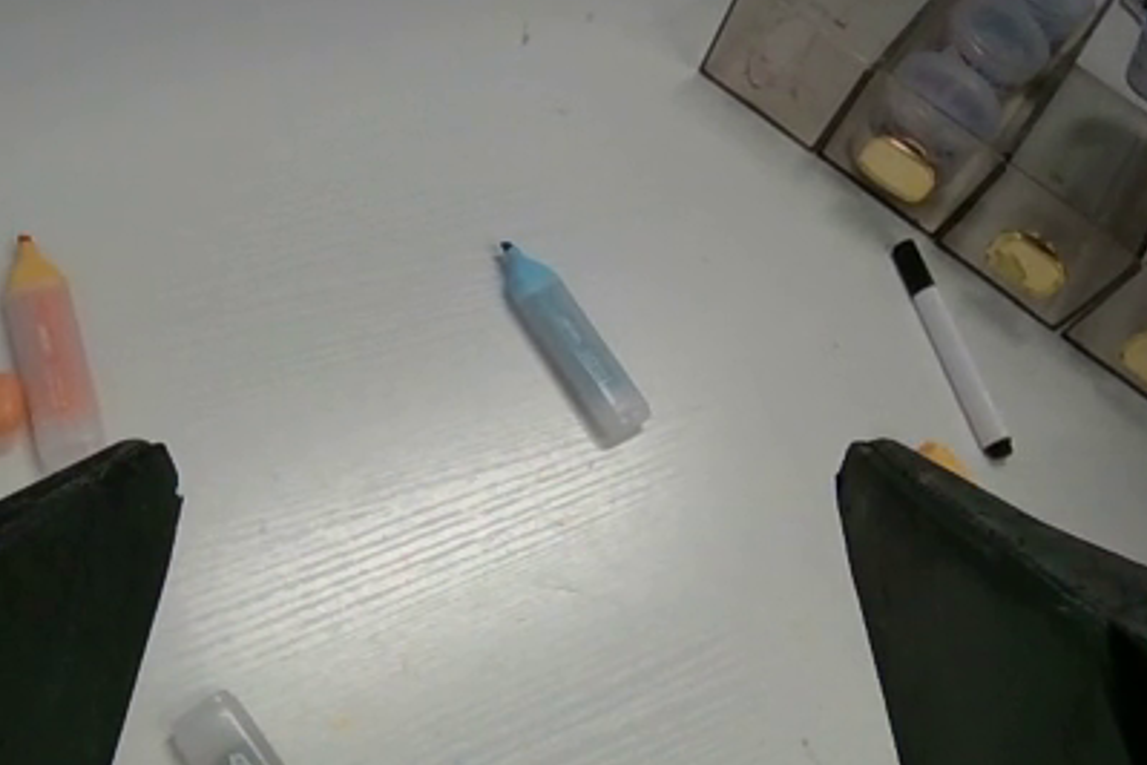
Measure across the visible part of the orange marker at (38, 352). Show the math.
True size ≈ 2.4 cm
Opposite edges: (14, 359), (81, 342)
Size in the image = √((81 − 14)² + (359 − 342)²) = 69 px
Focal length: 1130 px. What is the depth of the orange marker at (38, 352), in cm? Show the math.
Distance from the camera = focal length × true size ÷ size in the image = 1130 × 2.4 ÷ 69 = 39.3 cm
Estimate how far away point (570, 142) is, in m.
0.560
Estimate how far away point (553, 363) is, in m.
0.487
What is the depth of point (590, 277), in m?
0.519
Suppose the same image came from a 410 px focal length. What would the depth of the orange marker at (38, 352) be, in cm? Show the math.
Distance from the camera = focal length × true size ÷ size in the image = 410 × 2.4 ÷ 69 = 14.3 cm
